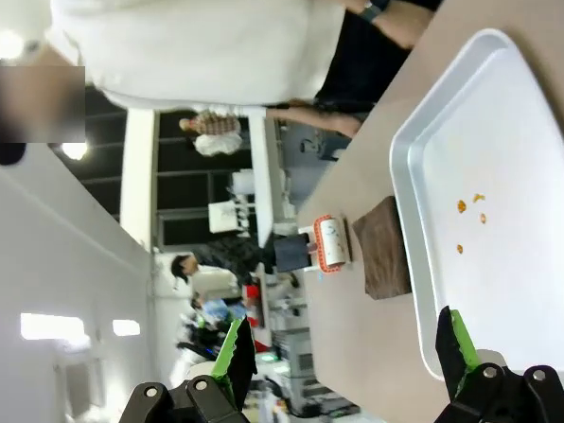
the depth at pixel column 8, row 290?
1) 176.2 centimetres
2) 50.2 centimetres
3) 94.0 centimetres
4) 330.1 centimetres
1
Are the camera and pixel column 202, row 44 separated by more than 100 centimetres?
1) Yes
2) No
2
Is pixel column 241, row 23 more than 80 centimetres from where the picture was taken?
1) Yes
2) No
2
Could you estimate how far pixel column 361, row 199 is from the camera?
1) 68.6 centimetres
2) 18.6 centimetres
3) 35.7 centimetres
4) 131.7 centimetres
1
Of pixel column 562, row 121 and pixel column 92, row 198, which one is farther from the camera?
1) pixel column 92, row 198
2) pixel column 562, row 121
1
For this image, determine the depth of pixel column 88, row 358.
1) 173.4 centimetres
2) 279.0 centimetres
2
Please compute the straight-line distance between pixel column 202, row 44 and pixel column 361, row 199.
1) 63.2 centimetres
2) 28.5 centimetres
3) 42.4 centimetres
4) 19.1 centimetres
3
